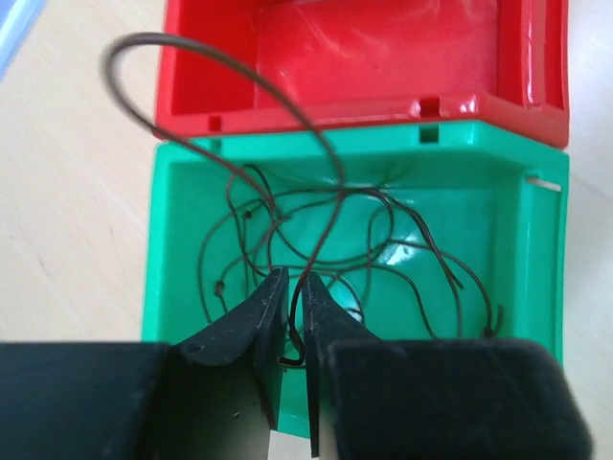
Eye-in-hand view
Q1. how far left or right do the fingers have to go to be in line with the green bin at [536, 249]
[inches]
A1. Should be 3.9in to the right.

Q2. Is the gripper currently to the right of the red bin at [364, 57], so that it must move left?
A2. nope

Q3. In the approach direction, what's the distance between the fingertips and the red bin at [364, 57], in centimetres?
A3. It's 13.9cm.

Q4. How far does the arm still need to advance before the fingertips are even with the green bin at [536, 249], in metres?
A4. Still 0.009m.

